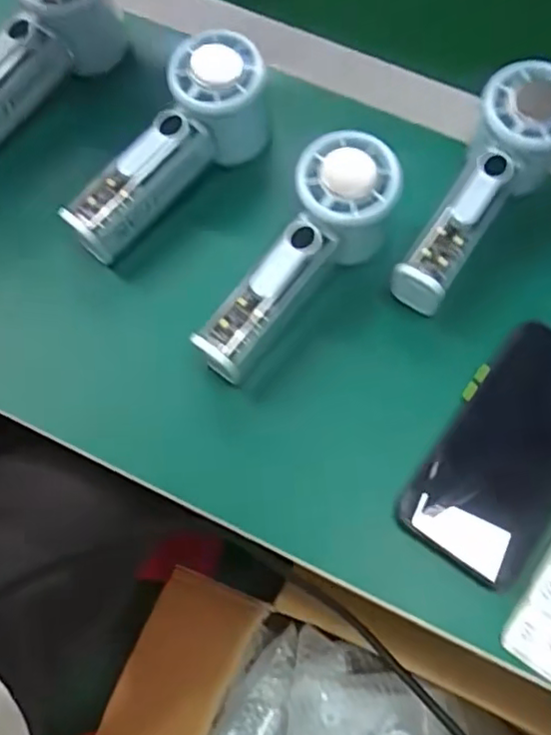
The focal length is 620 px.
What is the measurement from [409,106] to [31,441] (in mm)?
378

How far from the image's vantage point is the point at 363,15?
1.116 m

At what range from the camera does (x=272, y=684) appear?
0.657 m

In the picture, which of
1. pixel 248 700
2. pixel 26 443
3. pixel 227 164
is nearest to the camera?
pixel 227 164

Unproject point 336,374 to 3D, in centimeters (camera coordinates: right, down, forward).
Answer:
(3.7, 0.5, 36.7)

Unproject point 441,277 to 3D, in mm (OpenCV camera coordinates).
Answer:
(95, -51, 357)

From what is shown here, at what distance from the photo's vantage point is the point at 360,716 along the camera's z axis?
59.4cm

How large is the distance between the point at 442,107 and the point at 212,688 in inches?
22.38

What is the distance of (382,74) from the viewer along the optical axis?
46.2cm

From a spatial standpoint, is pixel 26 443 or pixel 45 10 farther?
pixel 26 443

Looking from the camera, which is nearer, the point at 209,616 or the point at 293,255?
the point at 293,255

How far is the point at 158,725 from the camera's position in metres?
0.624

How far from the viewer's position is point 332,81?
1.547 feet

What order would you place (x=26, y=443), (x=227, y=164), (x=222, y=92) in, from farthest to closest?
(x=26, y=443)
(x=227, y=164)
(x=222, y=92)

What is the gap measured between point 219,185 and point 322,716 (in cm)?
48.9

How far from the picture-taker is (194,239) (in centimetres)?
40.7

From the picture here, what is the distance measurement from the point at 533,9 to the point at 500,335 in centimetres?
108.0

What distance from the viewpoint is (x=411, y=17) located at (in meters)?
1.144

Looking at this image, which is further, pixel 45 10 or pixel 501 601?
pixel 45 10

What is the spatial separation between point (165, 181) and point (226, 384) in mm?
130

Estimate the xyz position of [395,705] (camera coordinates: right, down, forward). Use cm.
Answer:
(11.9, 33.3, 59.1)

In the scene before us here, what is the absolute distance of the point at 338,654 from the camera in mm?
650

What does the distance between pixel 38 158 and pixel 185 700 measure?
51.8cm
